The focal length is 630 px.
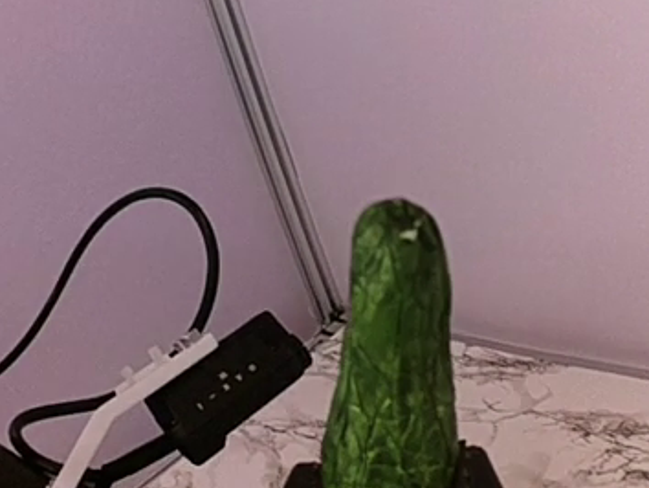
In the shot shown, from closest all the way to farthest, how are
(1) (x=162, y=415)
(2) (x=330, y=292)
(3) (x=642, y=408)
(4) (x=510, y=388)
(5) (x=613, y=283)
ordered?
1. (1) (x=162, y=415)
2. (3) (x=642, y=408)
3. (5) (x=613, y=283)
4. (4) (x=510, y=388)
5. (2) (x=330, y=292)

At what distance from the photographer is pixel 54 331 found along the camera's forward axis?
65.1 centimetres

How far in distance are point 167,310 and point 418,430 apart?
702 millimetres

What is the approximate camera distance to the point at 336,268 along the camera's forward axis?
0.87 meters

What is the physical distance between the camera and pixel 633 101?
46.2 cm

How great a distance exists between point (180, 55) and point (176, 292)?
0.28m

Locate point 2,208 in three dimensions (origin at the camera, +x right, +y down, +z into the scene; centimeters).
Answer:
(-33.5, -2.9, 60.3)

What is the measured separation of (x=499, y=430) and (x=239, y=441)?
283 millimetres

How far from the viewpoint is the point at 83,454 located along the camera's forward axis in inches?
6.54

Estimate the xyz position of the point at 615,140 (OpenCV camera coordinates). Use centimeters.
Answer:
(24.5, -8.3, 49.0)

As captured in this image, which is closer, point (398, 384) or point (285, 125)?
point (398, 384)

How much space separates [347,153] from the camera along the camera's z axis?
2.413 feet

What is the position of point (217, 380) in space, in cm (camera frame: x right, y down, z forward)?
(-3.3, 4.2, 19.1)

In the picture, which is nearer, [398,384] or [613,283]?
[398,384]

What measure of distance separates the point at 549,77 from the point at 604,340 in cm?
27.5

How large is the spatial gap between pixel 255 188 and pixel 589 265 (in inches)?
17.19

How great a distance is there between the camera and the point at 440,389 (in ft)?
0.27

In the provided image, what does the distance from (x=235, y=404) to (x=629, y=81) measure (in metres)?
0.42

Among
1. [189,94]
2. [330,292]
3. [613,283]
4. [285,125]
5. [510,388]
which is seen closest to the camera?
[613,283]

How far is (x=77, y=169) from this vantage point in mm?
657

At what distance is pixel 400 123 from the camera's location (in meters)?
0.66

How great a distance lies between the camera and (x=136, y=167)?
70.6 cm

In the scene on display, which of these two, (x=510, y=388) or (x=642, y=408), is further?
(x=510, y=388)
